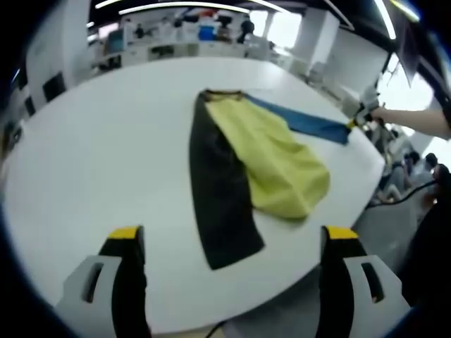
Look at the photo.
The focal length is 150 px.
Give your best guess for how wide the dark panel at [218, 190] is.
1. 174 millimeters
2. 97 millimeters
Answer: 2. 97 millimeters
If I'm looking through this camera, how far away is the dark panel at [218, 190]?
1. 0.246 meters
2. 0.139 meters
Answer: 1. 0.246 meters
